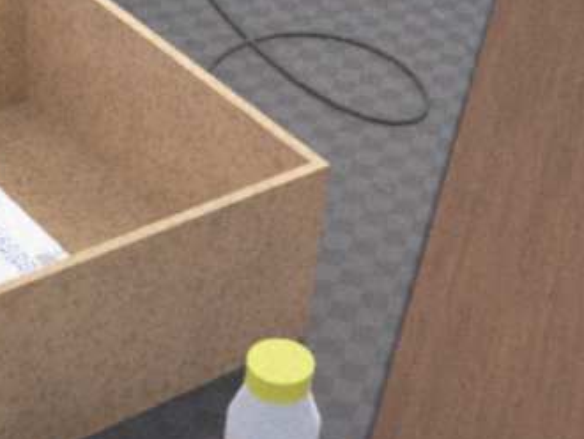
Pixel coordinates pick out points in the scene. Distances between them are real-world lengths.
From the spot at pixel x=96, y=202 to the spot at pixel x=154, y=300 it is 20.1 centimeters.
From the spot at pixel x=381, y=48 to the spot at pixel x=236, y=413 it is 51.6 centimeters.
From the spot at pixel x=92, y=101 to the spot at pixel x=276, y=197 it is 22.5 centimeters.
Along the depth axis, the spot at pixel x=381, y=48 lies beyond the spot at pixel x=92, y=101 by 18.0 centimeters.
From the look of it, the spot at pixel x=510, y=277 is 233.5 centimeters from the camera.
